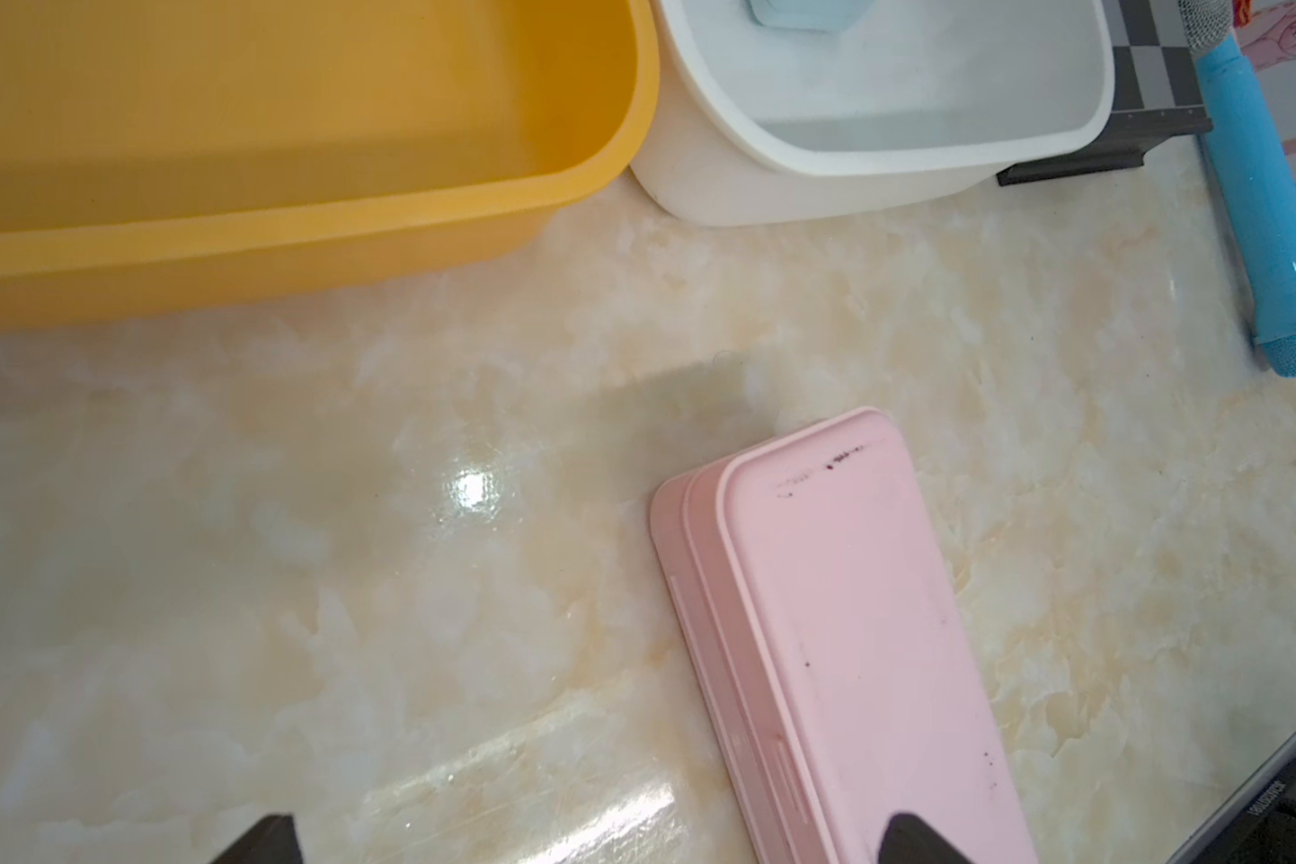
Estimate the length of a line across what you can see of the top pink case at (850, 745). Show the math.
True size ~ 9.8 cm
Edge pixels: (733, 783), (987, 701)
Apparent size = sqrt((987 - 733)**2 + (783 - 701)**2) = 267 px
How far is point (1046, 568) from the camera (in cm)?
33.6
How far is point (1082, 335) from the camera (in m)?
0.37
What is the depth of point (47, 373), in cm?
17.6
